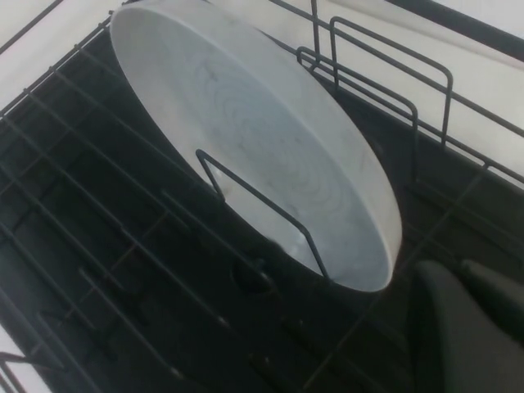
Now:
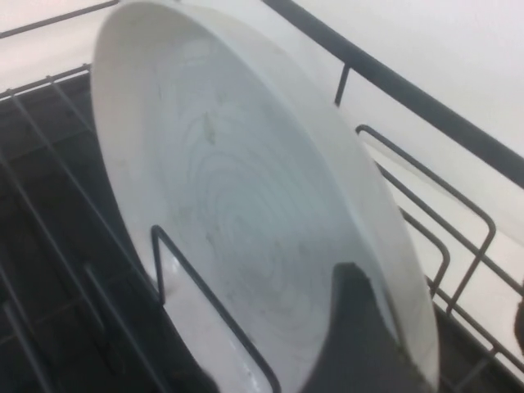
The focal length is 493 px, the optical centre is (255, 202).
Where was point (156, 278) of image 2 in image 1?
[212, 184]
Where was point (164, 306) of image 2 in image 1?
[226, 202]
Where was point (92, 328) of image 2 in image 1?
[180, 230]
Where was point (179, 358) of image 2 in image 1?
[247, 234]
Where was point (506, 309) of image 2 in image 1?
[496, 128]
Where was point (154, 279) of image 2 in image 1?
[211, 185]
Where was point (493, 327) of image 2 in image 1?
[485, 146]
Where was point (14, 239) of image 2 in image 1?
[102, 184]
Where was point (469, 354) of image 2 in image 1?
[466, 172]
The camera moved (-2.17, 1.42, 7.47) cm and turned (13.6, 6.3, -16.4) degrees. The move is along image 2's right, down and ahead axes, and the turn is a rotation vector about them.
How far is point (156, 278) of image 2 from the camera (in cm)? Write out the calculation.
In image 1: (212, 184)
Lens distortion: small
Corrected for the turn = (212, 184) rotated by (-13.6, -6.3, 16.4) degrees = (146, 282)
Disparity in x = 146 - 156 = -10 px
Pixels from centre = 146 - 255 = -109 px
Depth = (focal length * move right - pixels from centre * move ahead) / disparity = (493 * (-2.17) - (-109) * 7.47) / (-10) = (-1069.81 - (-814.23)) / (-10) = -255.58 / (-10) = 25.6 cm
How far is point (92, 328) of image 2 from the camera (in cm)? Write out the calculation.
In image 1: (180, 230)
Lens distortion: small
Corrected for the turn = (180, 230) rotated by (-13.6, -6.3, 16.4) degrees = (97, 320)
Disparity in y = 320 - 328 = -8 px, too small to triangulate
Depth by eye: about 27.2 cm
